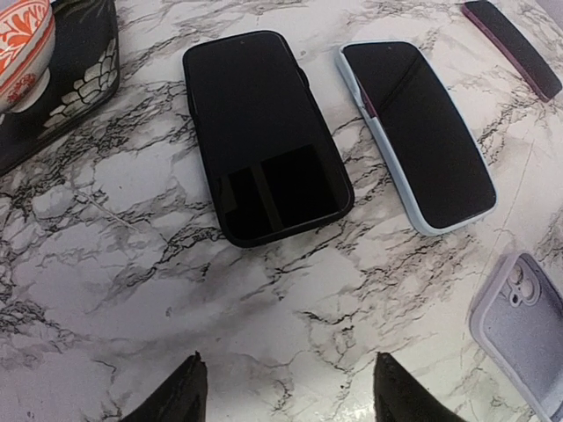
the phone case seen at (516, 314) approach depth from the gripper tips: 2.2 in
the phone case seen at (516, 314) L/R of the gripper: right
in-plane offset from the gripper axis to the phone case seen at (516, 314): right by 6.4 in, down by 1.7 in
